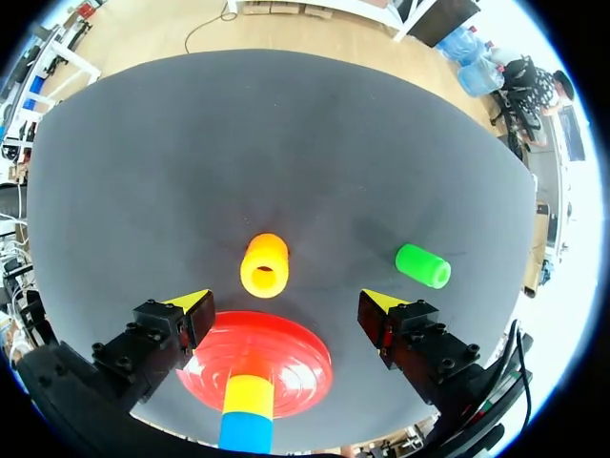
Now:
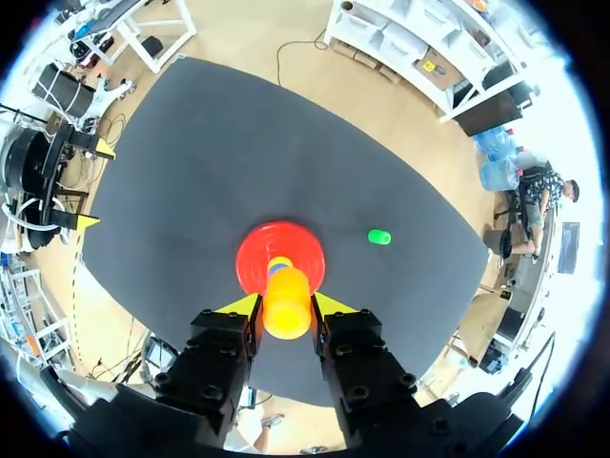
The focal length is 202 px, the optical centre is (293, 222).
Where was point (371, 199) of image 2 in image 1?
[373, 183]
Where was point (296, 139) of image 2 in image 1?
[160, 135]
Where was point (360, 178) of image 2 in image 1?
[330, 145]
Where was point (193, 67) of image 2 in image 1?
[46, 123]
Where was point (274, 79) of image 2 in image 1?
hidden
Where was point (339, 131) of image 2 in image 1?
[240, 69]
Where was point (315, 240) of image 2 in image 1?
[283, 332]
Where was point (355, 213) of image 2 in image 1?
[350, 230]
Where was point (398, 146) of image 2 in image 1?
hidden
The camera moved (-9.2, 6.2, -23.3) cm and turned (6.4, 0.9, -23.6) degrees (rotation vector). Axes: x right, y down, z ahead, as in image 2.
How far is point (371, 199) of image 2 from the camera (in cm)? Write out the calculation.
Same point in image 1: (373, 183)
Lens distortion: too large to triangulate
Estimated depth ~ 39.8 cm
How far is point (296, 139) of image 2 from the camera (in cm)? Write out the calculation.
Same point in image 1: (160, 135)
Lens distortion: too large to triangulate
Estimated depth ~ 38.4 cm
